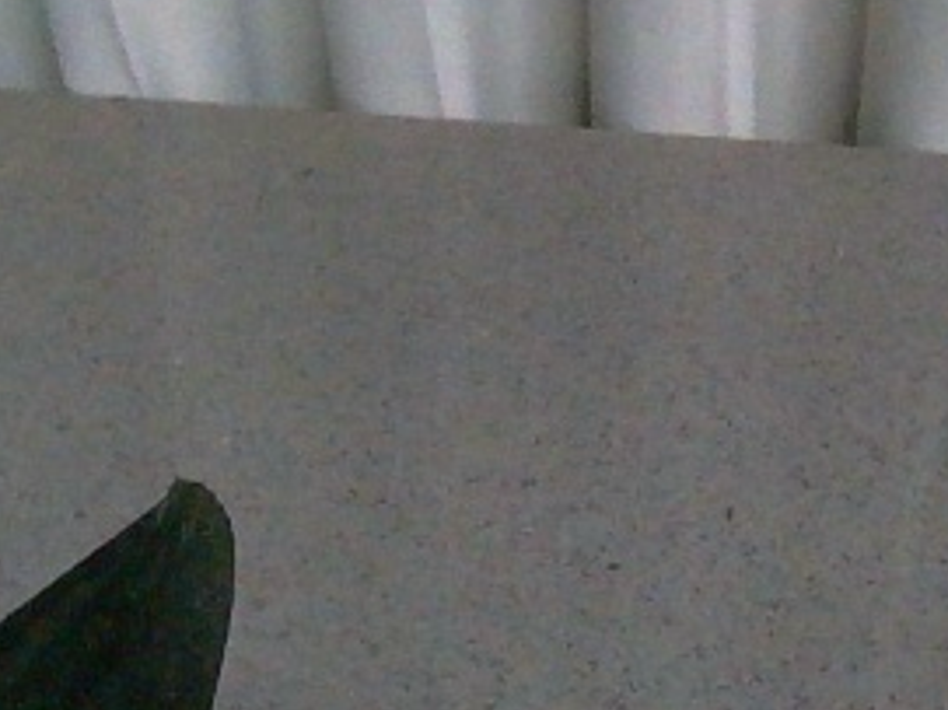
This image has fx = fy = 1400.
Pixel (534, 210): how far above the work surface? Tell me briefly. It's 0.0 centimetres up.
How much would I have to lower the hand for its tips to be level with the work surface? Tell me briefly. I'd estimate 23.7 centimetres.
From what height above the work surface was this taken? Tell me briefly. It's 30.8 centimetres up.
